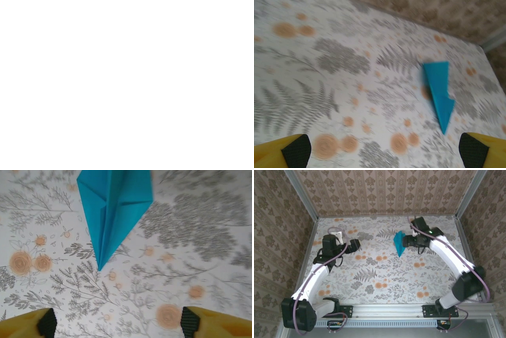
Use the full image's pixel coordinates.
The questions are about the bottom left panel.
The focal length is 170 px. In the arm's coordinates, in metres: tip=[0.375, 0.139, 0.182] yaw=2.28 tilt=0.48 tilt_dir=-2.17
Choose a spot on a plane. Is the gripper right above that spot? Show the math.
Plane: pixel (115, 196)
Where the gripper would land: (132, 276)
Offset right in the image ~ -0.021 m
Offset up in the image ~ 0.122 m
Image right, in the arm's axes = (cos(yaw), sin(yaw)) = (cos(2.28), sin(2.28)) = (-0.651, 0.759)
Image up, in the arm's axes = (-sin(yaw), cos(yaw)) = (-0.759, -0.651)
Move = offset right * image right + offset up * image up = -0.021 * (-0.651, 0.759) + 0.122 * (-0.759, -0.651) = (-0.079, -0.095) m
New position = tip + move = (0.375, 0.139) + (-0.079, -0.095) = (0.296, 0.044) m
Distance to move = sqrt((-0.079)**2 + (-0.095)**2) = 0.124 m
Lined up (within 0.02 m)? 0.124 >= 0.02, so no
